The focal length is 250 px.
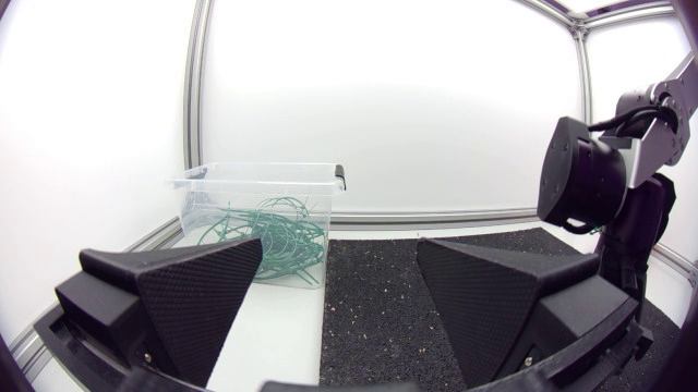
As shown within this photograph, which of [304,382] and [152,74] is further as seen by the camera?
[152,74]

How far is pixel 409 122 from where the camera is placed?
1.972 feet

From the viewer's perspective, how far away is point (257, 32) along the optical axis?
1.790 feet

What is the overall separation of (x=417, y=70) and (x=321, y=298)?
565 millimetres

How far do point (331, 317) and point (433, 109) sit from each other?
0.540 meters

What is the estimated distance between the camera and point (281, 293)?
1.127 feet

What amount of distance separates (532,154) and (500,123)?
0.585ft

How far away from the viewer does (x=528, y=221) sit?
61.4 centimetres

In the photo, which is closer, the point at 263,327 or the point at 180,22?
the point at 263,327

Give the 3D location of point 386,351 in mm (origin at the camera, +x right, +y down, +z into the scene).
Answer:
(53, 193, 223)

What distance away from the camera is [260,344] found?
234mm

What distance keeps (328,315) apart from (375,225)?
0.341 meters

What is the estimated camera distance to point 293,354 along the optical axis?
22.5cm

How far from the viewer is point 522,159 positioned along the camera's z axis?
624 mm

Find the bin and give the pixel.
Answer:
[262,179]

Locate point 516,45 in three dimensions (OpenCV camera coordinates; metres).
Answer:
(0.564, -0.422, 0.551)

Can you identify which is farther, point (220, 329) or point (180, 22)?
point (180, 22)

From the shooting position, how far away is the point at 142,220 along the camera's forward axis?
394mm
